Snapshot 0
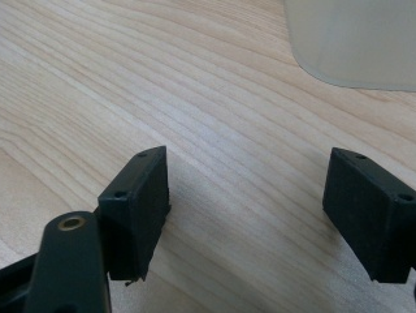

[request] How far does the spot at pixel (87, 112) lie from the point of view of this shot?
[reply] I'd say 131 mm.
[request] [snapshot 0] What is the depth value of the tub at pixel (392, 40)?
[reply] The depth is 134 mm.
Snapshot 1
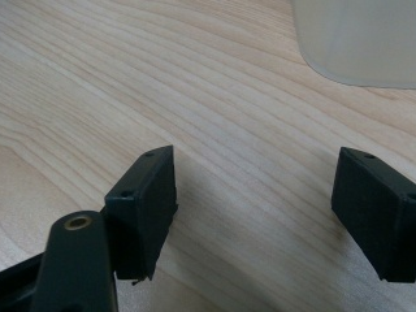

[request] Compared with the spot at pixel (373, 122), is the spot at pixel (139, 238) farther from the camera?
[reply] no
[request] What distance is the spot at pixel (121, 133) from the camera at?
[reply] The spot at pixel (121, 133) sits about 126 mm away.
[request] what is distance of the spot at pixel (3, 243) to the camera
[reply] Roughly 105 mm.
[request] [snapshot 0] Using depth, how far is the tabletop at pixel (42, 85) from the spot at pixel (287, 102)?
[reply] 119 mm or so.
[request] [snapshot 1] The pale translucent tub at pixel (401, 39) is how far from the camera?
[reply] The camera is 110 mm from the pale translucent tub at pixel (401, 39).
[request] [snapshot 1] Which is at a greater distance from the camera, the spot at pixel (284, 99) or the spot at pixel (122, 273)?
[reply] The spot at pixel (284, 99) is farther.
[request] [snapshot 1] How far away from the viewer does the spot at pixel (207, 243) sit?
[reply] Estimated at 100 mm.
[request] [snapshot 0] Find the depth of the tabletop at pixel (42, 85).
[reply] Around 141 mm.
